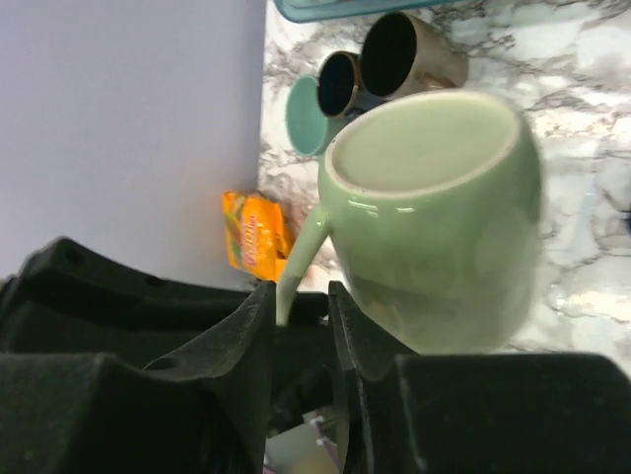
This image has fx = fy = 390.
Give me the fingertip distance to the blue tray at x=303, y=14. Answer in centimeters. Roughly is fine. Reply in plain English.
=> The blue tray at x=303, y=14 is 36 centimeters away.
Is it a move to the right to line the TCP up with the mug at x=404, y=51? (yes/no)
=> Yes.
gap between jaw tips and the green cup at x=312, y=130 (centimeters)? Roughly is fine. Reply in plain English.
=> The gap is 38 centimeters.
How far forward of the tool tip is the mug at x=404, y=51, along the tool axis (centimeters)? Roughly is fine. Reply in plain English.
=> 28 centimeters forward.
